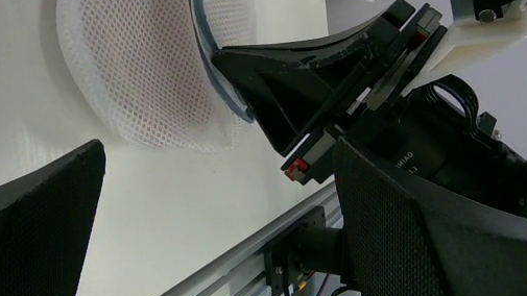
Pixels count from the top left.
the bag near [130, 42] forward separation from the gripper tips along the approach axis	5 inches
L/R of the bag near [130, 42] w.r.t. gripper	Left
